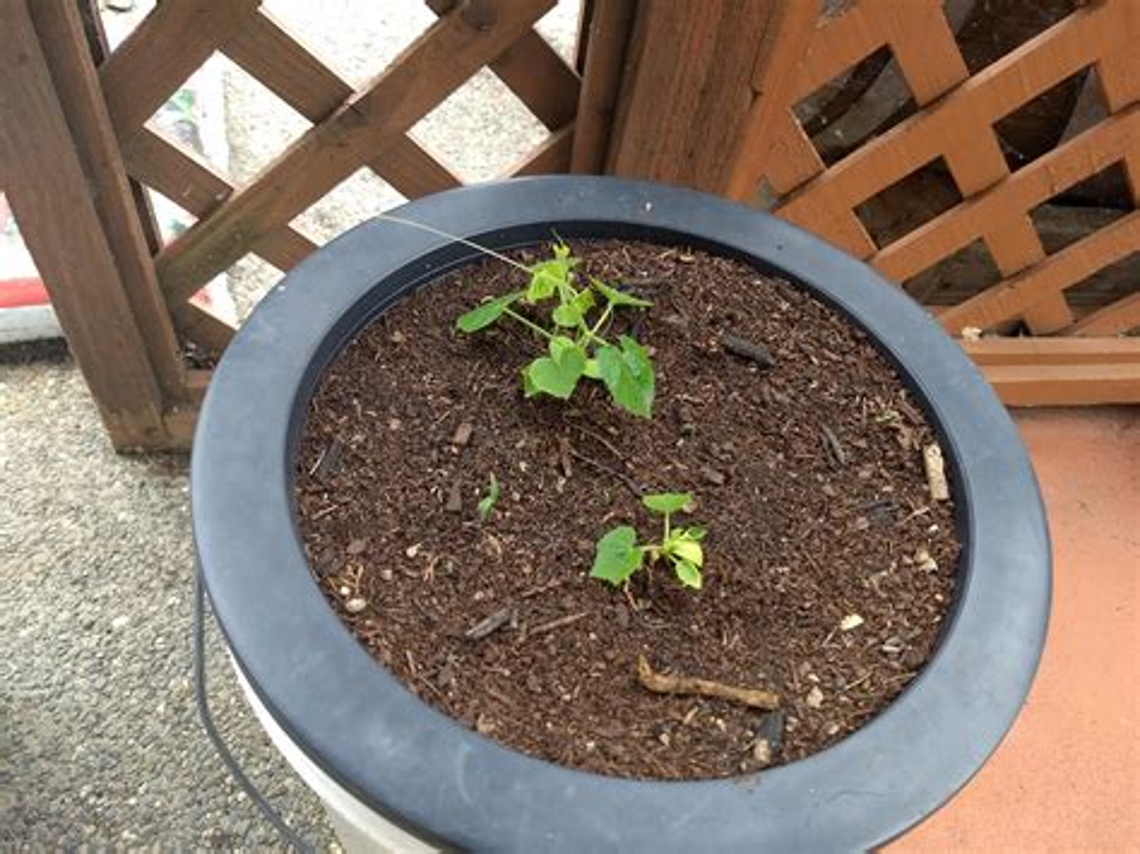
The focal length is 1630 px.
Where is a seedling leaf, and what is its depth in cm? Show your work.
Location: (628, 376)
Edge pixels: (612, 345), (645, 417)
Size in pixels = √((645 − 612)² + (417 − 345)²) = 79 px
Physical size ≈ 4.5 cm
Distance from the camera = focal length × physical size / size in pixels = 1630 × 4.5 / 79 = 92.8 cm
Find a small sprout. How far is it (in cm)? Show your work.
Location: (576, 335)
Edge pixels: (513, 292), (652, 398)
Size in pixels = √((652 − 513)² + (398 − 292)²) = 175 px
Physical size ≈ 10.2 cm
Distance from the camera = focal length × physical size / size in pixels = 1630 × 10.2 / 175 = 95.0 cm
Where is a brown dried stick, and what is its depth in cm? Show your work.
Location: (703, 689)
Edge pixels: (638, 674), (778, 703)
Size in pixels = √((778 − 638)² + (703 − 674)²) = 143 px
Physical size ≈ 7.5 cm
Distance from the camera = focal length × physical size / size in pixels = 1630 × 7.5 / 143 = 85.5 cm
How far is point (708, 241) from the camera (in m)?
1.032
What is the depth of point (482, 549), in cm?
91.0
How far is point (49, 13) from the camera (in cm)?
106.0
